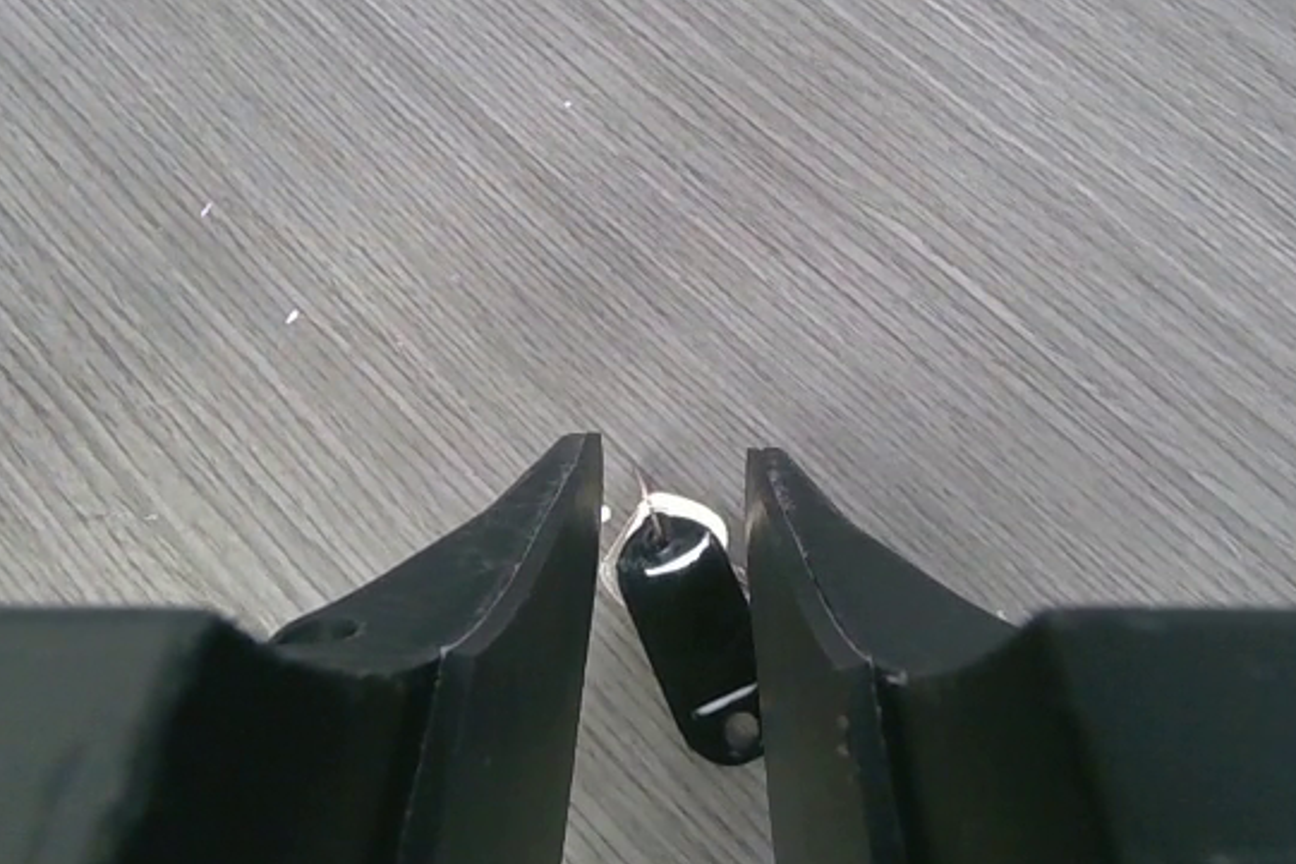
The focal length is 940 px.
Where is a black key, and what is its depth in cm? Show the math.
Pixel: (688, 625)
Opposite edges: (650, 490), (728, 763)
Size in the image = √((728 − 650)² + (763 − 490)²) = 284 px
Actual size ≈ 5.4 cm
Distance = focal length × actual size ÷ size in the image = 940 × 5.4 ÷ 284 = 17.9 cm
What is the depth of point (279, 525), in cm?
18.9
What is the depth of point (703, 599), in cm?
17.8
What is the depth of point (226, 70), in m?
0.22
